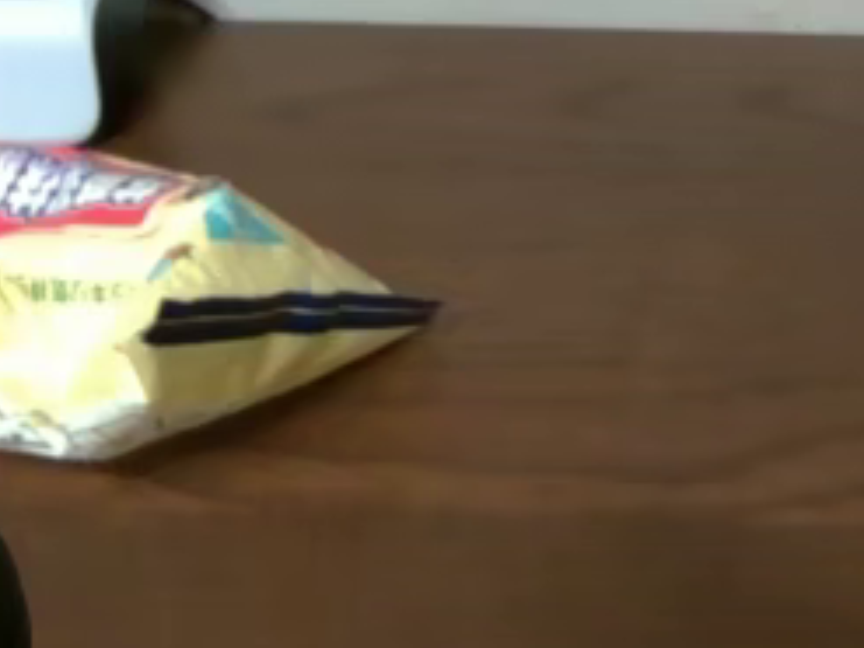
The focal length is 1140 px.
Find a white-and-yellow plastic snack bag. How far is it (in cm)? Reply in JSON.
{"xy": [50, 299], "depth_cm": 32.7}
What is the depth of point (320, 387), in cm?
36.7
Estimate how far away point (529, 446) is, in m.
0.345
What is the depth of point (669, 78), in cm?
56.5
